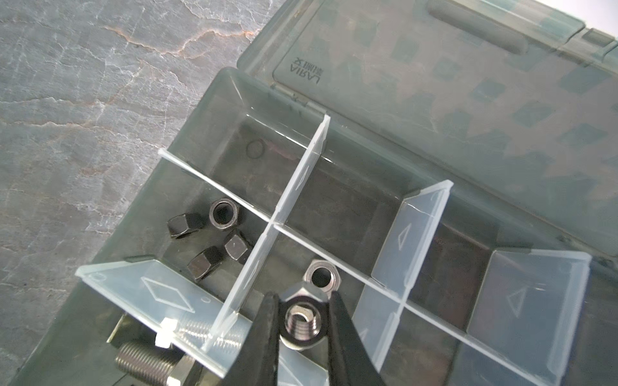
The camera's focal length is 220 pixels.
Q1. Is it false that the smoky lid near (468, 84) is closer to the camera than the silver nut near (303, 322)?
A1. Yes

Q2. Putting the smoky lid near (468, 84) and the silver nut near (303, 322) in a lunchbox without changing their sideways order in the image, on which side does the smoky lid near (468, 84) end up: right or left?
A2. Right

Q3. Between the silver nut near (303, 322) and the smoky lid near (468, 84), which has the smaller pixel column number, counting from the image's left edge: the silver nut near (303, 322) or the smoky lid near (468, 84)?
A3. The silver nut

